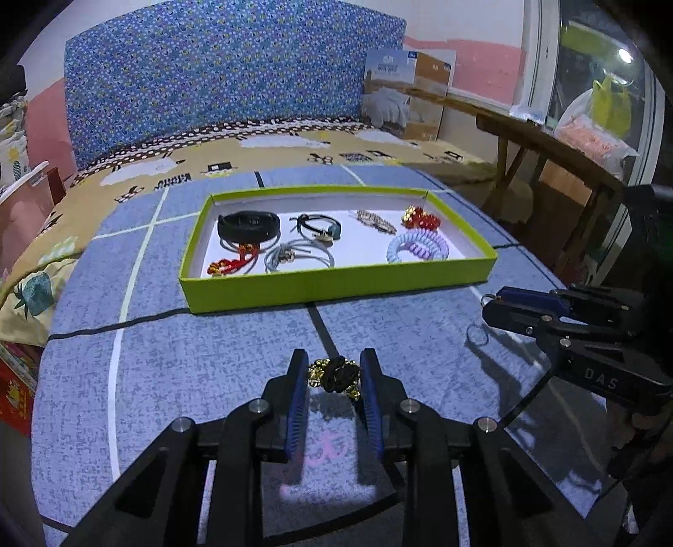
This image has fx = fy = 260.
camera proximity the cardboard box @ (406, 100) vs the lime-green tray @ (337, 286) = the lime-green tray
